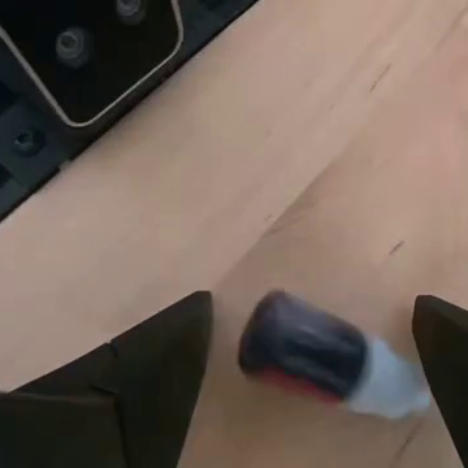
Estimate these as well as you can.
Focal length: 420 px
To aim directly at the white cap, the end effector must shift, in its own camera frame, down.
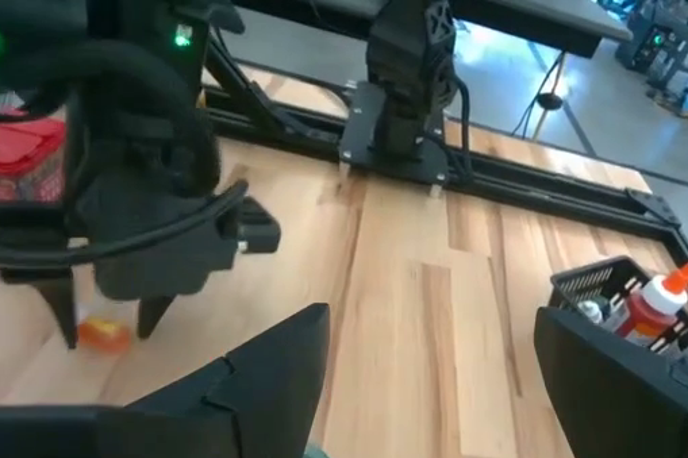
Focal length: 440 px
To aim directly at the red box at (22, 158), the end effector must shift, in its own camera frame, up.
